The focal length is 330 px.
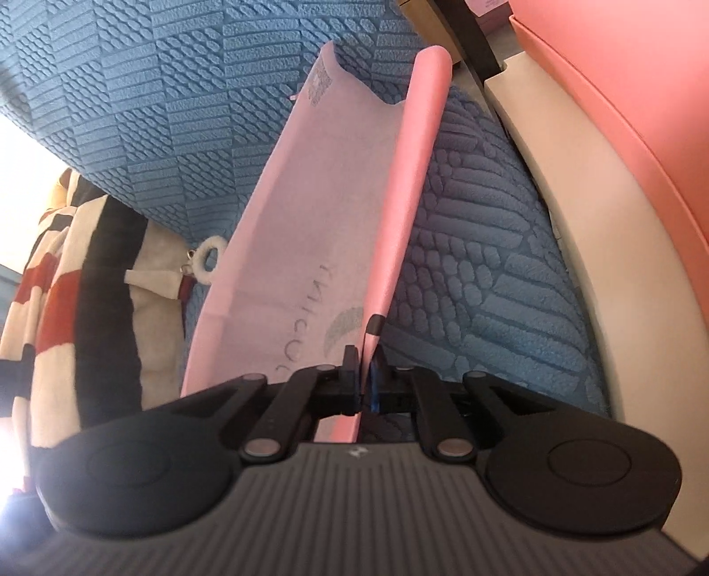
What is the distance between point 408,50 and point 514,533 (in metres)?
0.260

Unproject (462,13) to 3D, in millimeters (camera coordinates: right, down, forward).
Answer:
(69, -179, 159)

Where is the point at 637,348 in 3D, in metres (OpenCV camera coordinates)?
(0.121, 0.029, 0.105)

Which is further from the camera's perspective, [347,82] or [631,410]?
[347,82]

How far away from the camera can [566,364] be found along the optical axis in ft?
0.386

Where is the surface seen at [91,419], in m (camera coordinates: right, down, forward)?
(-0.275, 0.141, 0.234)

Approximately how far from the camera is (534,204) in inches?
6.48

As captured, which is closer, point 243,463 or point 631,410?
point 243,463

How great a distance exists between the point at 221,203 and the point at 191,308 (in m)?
0.125

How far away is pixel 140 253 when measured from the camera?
329 mm

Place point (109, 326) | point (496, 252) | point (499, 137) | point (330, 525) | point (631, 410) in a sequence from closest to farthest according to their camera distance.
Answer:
point (330, 525)
point (631, 410)
point (496, 252)
point (499, 137)
point (109, 326)

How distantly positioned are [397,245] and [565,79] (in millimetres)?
160

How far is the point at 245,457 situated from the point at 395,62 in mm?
245

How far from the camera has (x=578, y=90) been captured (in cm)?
13.7

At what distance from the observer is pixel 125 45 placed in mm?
161

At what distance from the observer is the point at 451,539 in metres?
0.036

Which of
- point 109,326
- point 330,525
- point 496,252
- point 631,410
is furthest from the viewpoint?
point 109,326

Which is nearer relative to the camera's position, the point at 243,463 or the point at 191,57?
the point at 243,463

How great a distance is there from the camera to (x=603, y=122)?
0.129 m

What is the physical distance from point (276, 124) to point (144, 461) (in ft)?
0.837

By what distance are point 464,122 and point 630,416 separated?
7.87 inches

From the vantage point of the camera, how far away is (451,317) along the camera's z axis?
15.7cm

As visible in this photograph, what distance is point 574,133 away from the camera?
153 millimetres
